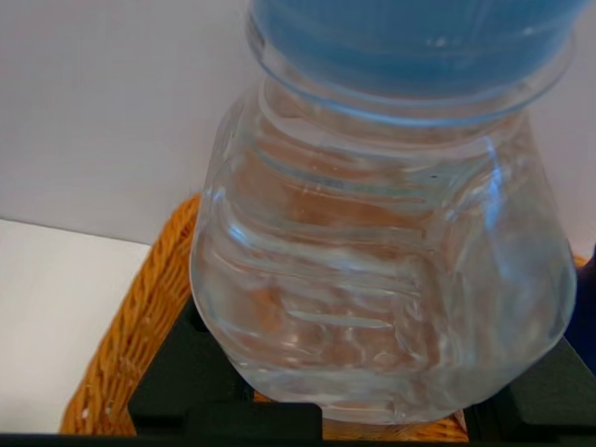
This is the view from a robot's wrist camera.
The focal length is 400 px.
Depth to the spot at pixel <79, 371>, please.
Roughly 28.9 cm
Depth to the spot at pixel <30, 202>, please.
Roughly 34.6 cm
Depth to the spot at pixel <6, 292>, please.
Roughly 32.8 cm
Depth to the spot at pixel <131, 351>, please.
Roughly 21.8 cm
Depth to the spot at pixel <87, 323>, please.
Roughly 31.4 cm
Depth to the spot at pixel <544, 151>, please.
Roughly 21.8 cm
